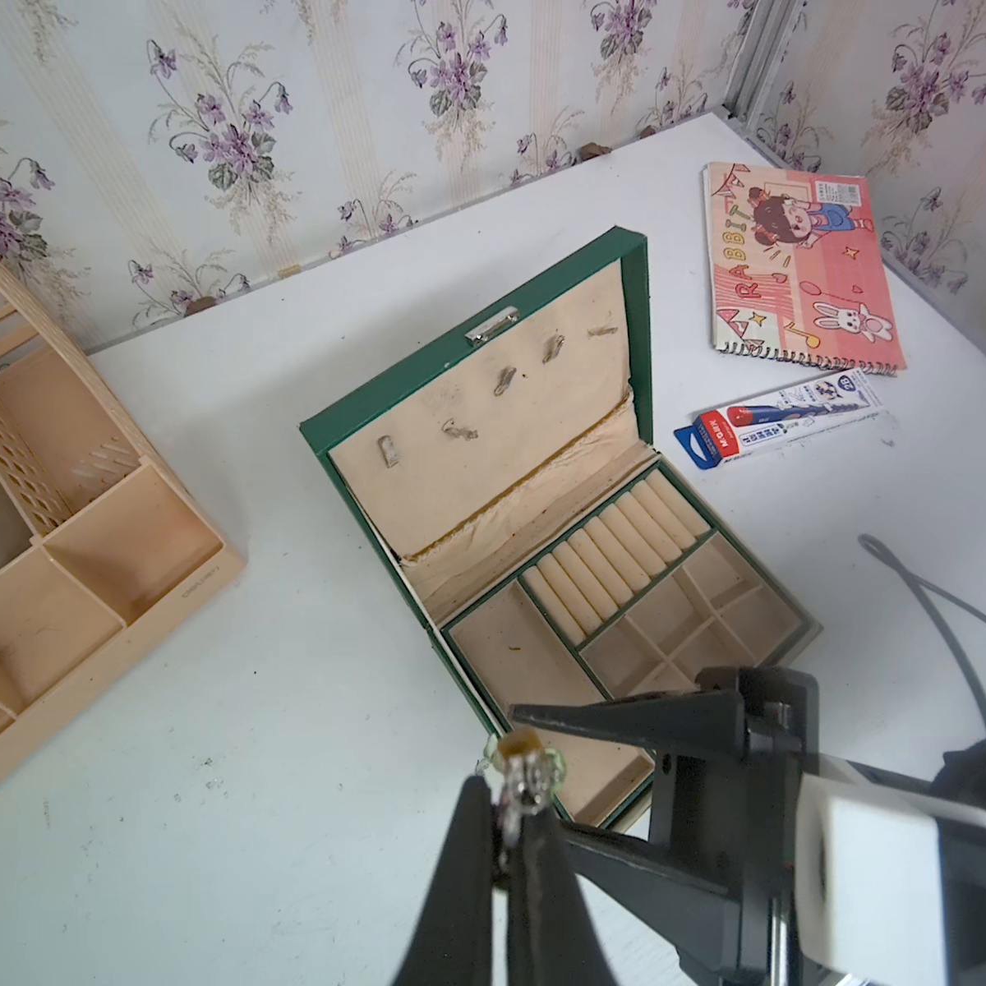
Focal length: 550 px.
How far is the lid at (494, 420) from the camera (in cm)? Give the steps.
Physical size ≈ 22.6 cm
Endpoints: (359, 505), (648, 325)
Size in pixels = √((648 - 359)² + (505 - 325)²) = 340 px
Distance = focal length · physical size / size in pixels = 550 · 22.6 / 340 = 36.6 cm
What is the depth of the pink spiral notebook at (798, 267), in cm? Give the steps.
Physical size ≈ 19.6 cm
Endpoints: (711, 272), (882, 264)
Size in pixels = √((882 - 711)² + (272 - 264)²) = 171 px
Distance = focal length · physical size / size in pixels = 550 · 19.6 / 171 = 63.0 cm
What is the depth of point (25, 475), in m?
0.444
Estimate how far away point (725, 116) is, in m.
0.798
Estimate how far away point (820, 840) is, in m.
0.121
